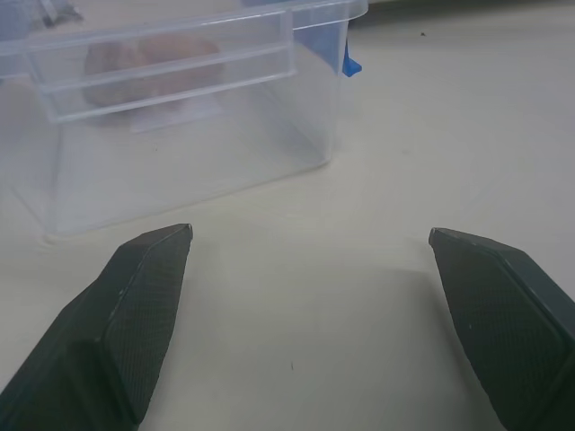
Say which is more distant from the camera: the surface at (x=278, y=289) or the surface at (x=268, y=403).
The surface at (x=278, y=289) is further.
Which one is more in the foreground, the surface at (x=496, y=296) or the surface at (x=383, y=326)?
The surface at (x=496, y=296) is closer to the camera.
The surface at (x=383, y=326) from the surface at (x=268, y=403), distance?
My estimate is 0.036 m.
I want to know how far the surface at (x=534, y=288) is from the camera.
It's 0.063 m away.
Report the depth difference of the surface at (x=436, y=371) with respect to the surface at (x=519, y=289).
Looks like 0.022 m.
